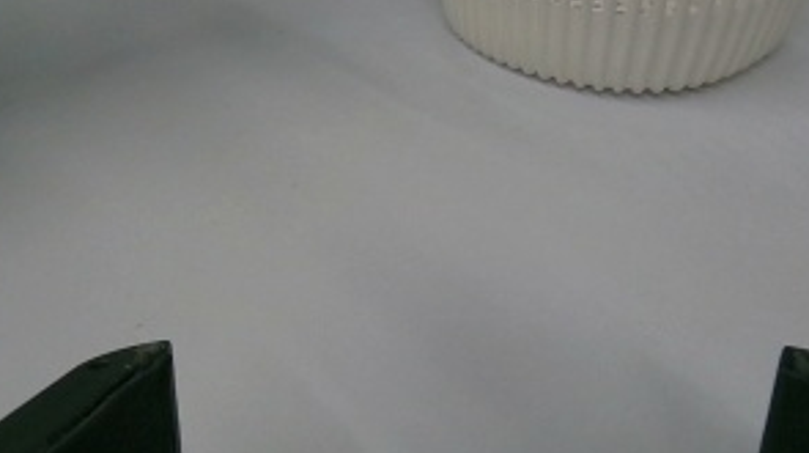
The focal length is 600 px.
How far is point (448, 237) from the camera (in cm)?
18.7
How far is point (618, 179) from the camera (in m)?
0.196
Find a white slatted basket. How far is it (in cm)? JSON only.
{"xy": [637, 39], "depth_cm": 20.6}
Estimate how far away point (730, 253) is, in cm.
17.1
